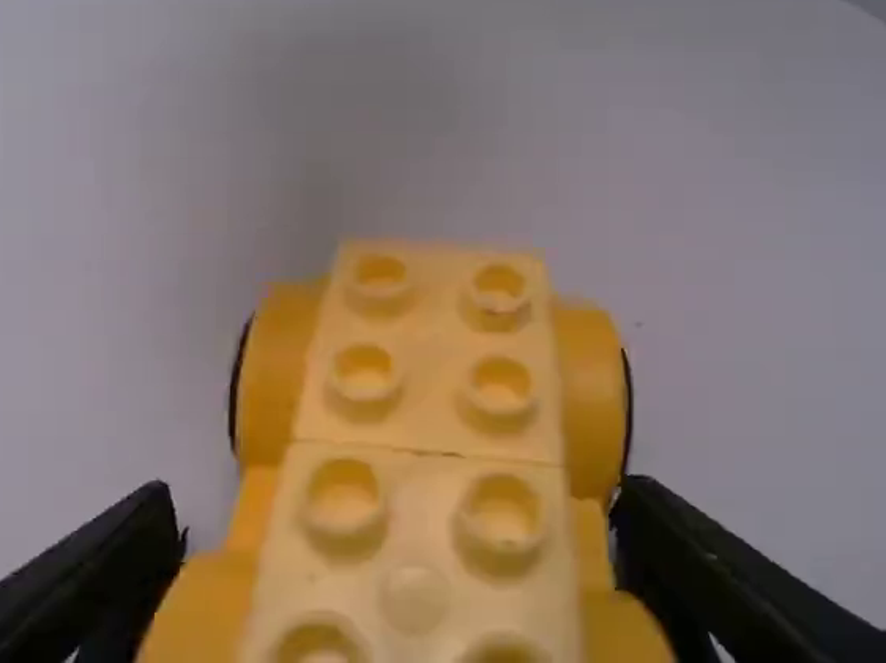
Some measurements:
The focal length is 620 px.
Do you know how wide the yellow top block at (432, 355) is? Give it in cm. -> 3.1cm
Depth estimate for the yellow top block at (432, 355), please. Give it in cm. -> 7.8cm
